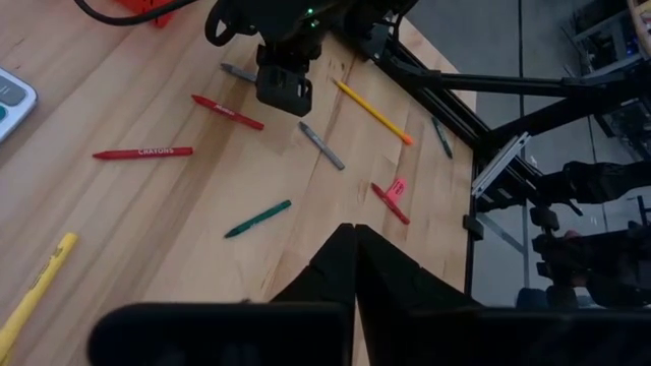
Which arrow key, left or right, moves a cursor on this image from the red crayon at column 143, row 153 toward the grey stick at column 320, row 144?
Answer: right
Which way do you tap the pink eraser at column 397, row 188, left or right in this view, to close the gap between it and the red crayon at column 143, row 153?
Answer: left
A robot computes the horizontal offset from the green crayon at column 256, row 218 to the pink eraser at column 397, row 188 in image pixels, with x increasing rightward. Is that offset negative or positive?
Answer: positive
